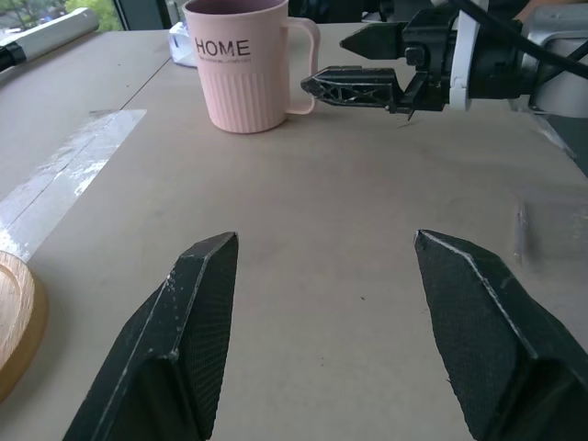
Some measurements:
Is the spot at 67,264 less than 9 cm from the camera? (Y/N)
N

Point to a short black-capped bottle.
Not found

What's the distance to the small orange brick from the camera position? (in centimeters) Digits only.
Not found

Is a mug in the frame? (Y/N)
Y

